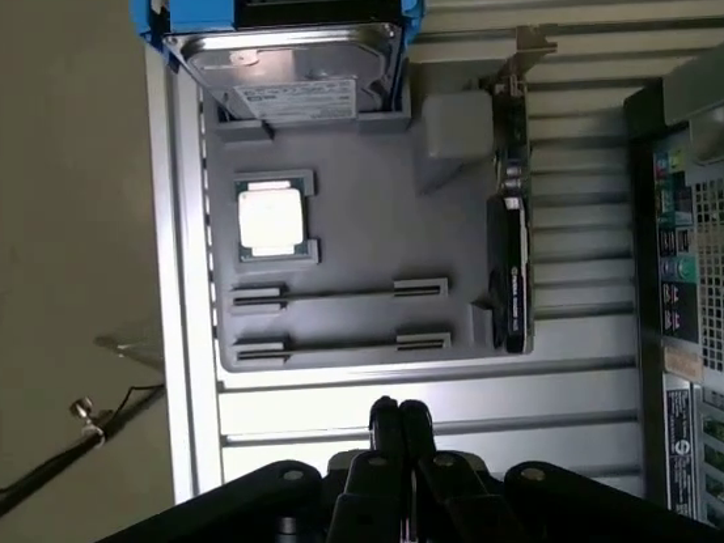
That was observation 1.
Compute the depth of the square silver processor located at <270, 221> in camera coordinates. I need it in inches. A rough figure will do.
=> 13
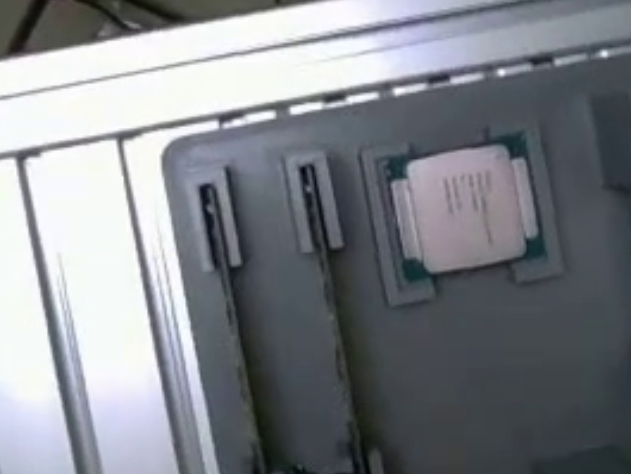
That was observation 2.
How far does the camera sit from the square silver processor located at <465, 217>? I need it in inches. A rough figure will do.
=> 13
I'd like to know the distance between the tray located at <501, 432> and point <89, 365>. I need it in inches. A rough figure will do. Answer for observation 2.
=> 6
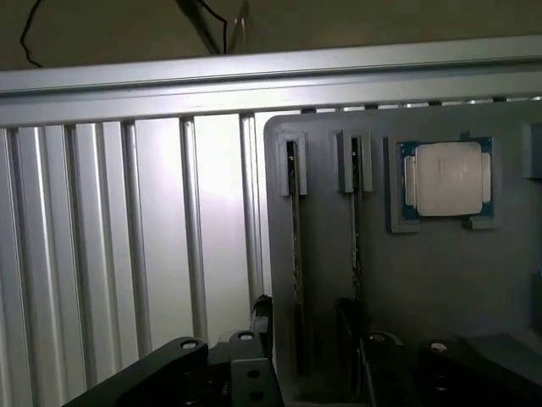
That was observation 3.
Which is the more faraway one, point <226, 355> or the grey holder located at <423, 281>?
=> grey holder located at <423, 281>
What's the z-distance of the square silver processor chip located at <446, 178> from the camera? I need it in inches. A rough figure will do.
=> 7
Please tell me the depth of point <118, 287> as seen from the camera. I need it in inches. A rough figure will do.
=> 9
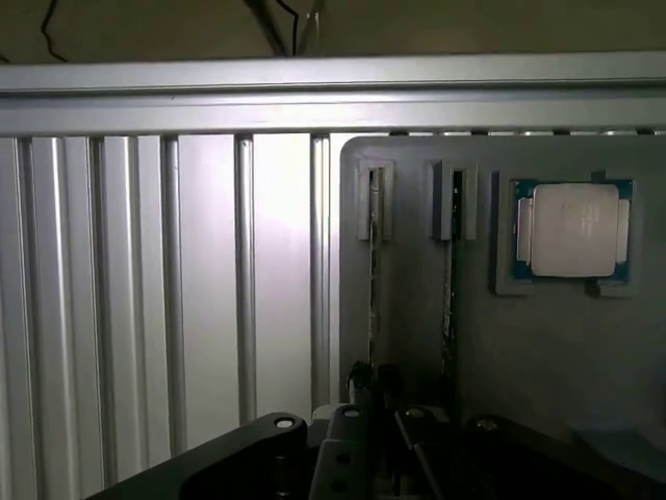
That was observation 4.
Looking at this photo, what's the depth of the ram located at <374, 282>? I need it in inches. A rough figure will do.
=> 8
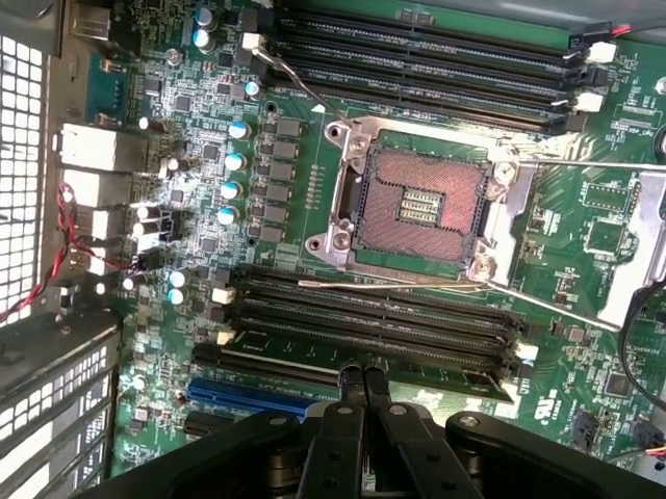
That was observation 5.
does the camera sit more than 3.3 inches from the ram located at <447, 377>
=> Yes
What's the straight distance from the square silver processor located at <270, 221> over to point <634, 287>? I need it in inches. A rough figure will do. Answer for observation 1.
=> 10
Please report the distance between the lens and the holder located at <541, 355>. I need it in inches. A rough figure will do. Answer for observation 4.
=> 8
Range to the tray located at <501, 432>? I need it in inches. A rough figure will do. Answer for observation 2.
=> 14
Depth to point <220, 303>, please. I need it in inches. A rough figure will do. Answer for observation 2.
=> 14
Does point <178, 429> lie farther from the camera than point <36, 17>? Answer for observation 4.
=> No
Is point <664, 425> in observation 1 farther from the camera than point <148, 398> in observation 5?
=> Yes
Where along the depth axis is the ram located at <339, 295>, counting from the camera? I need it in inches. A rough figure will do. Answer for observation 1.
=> 14
